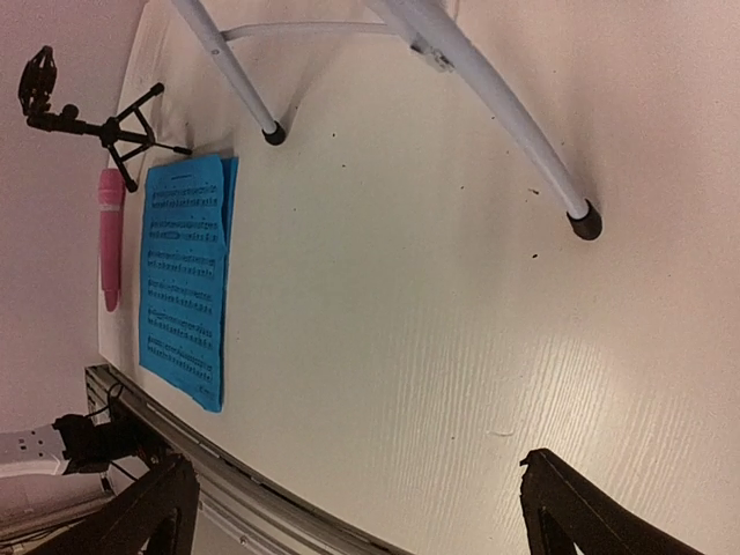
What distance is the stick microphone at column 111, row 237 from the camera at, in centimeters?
55.6 centimeters
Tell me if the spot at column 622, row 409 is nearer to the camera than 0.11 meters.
No
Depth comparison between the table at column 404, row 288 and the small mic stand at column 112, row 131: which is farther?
The small mic stand
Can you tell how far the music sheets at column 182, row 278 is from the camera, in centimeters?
46.6 centimeters
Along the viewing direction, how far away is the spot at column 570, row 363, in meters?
0.236 meters
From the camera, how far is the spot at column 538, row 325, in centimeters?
24.9 centimeters
